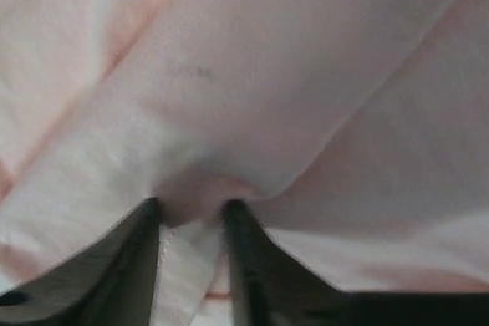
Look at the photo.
**Report fingertip-to-cloth near 345,42 range. Answer in centimetres.**
6.6

